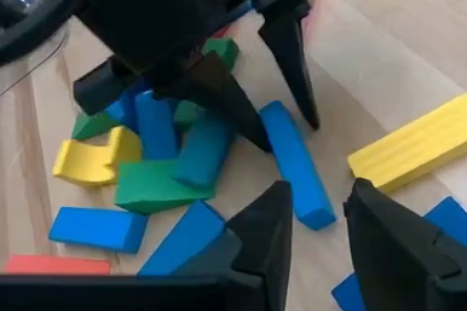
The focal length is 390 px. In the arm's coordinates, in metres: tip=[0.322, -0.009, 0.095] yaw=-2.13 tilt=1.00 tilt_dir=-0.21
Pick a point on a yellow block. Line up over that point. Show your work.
Yellow block: pixel (455, 128)
Going straight down, the gripper lands at: (410, 264)
Gap right in the picture ~ 0.035 m
Gap up in the picture ~ 0.059 m
Picture right, in the arm's axes = (cos(yaw), sin(yaw)) = (cos(-2.13), sin(-2.13)) = (-0.531, -0.848)
Picture up, in the arm's axes = (-sin(yaw), cos(yaw)) = (0.848, -0.531)
Move = gap right * picture right + gap up * picture up = 0.035 * (-0.531, -0.848) + 0.059 * (0.848, -0.531) = (0.031, -0.061) m
New position = tip + move = (0.322, -0.009) + (0.031, -0.061) = (0.353, -0.070) m
Distance to move = sqrt(0.031**2 + (-0.061)**2) = 0.068 m
Already lined up (within 0.02 m)? 0.068 >= 0.02, so no
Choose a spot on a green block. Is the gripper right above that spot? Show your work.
Green block: pixel (151, 193)
Going straight down, the gripper lands at: (410, 264)
Gap right in the picture ~ -0.149 m
Gap up in the picture ~ 0.054 m
Picture right, in the arm's axes = (cos(yaw), sin(yaw)) = (cos(-2.13), sin(-2.13)) = (-0.531, -0.848)
Picture up, in the arm's axes = (-sin(yaw), cos(yaw)) = (0.848, -0.531)
Move = gap right * picture right + gap up * picture up = -0.149 * (-0.531, -0.848) + 0.054 * (0.848, -0.531) = (0.125, 0.098) m
New position = tip + move = (0.322, -0.009) + (0.125, 0.098) = (0.447, 0.089) m
Distance to move = sqrt(0.125**2 + 0.098**2) = 0.159 m
Lined up (within 0.02 m)? 0.159 >= 0.02, so no
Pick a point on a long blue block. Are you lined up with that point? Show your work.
Long blue block: pixel (196, 231)
Going straight down, the gripper lands at: (410, 264)
Gap right in the picture ~ -0.114 m
Gap up in the picture ~ 0.026 m
Picture right, in the arm's axes = (cos(yaw), sin(yaw)) = (cos(-2.13), sin(-2.13)) = (-0.531, -0.848)
Picture up, in the arm's axes = (-sin(yaw), cos(yaw)) = (0.848, -0.531)
Move = gap right * picture right + gap up * picture up = -0.114 * (-0.531, -0.848) + 0.026 * (0.848, -0.531) = (0.083, 0.083) m
New position = tip + move = (0.322, -0.009) + (0.083, 0.083) = (0.405, 0.074) m
Distance to move = sqrt(0.083**2 + 0.083**2) = 0.117 m
Lined up (within 0.02 m)? 0.117 >= 0.02, so no
